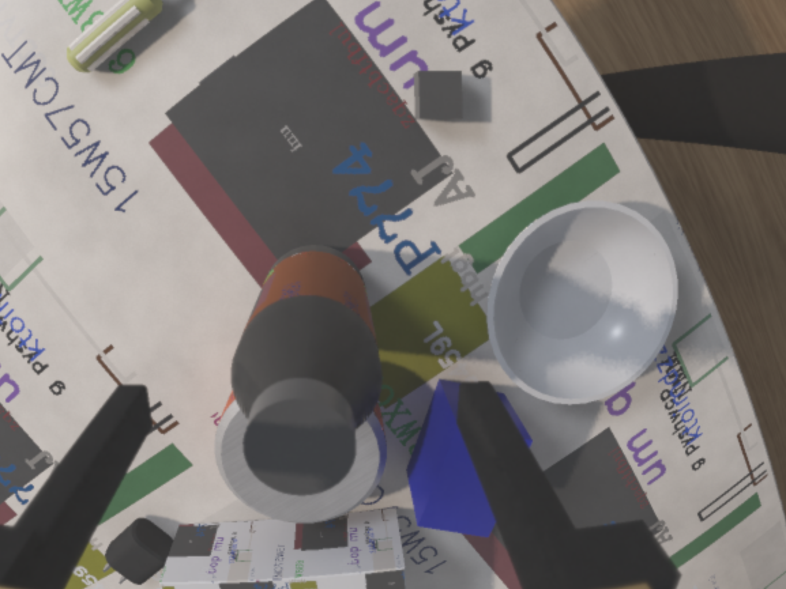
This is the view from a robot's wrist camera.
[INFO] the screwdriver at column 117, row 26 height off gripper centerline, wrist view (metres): 0.128 up
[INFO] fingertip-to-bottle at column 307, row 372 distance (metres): 0.010
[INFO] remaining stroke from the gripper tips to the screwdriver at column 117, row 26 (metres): 0.114
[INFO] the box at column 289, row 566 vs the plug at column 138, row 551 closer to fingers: box
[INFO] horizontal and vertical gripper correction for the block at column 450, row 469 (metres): 0.063 to the right; 0.074 down
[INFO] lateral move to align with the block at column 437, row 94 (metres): 0.056 to the right
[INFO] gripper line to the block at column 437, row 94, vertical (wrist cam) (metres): 0.093 up
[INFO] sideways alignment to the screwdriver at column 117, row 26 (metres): 0.088 to the left
